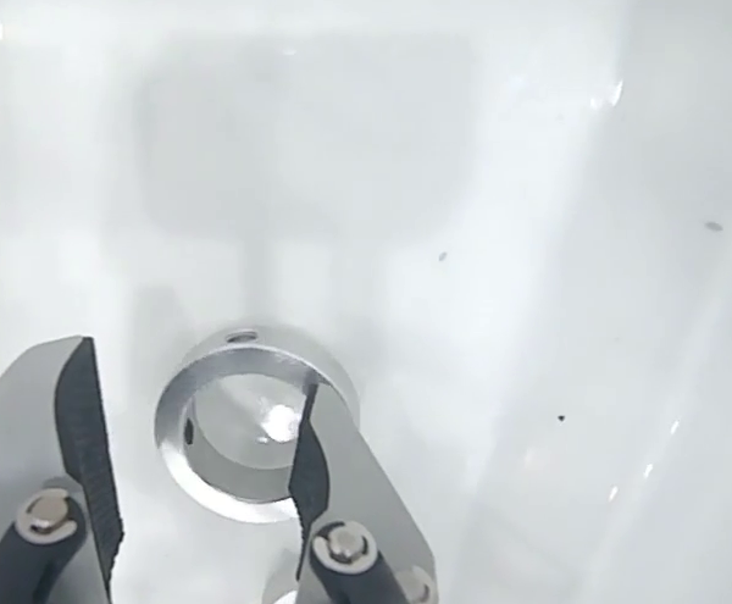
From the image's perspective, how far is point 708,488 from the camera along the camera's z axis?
163 millimetres

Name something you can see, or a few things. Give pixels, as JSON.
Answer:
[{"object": "shiny silver metal ring collar", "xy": [198, 471]}]

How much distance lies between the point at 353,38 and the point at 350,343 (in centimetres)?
6.5

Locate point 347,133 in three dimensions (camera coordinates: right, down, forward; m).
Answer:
(-0.005, -0.036, 0.135)

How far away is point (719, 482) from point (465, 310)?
7.9 cm

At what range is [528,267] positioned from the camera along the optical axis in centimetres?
14.5

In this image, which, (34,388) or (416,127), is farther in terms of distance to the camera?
(416,127)

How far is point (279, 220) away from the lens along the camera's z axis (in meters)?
0.139

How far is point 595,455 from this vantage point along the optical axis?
15.9 centimetres

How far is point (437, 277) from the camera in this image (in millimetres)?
145

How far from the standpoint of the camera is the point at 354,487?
10.3cm

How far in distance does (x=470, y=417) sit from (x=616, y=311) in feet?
0.128

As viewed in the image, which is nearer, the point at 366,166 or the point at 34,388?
the point at 34,388

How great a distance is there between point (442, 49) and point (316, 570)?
103 millimetres

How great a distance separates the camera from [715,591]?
0.174 meters

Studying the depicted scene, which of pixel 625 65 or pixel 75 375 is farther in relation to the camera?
pixel 625 65

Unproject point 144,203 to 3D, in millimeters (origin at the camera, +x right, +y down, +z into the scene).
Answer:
(-51, -24, 135)

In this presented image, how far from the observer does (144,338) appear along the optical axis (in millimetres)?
144
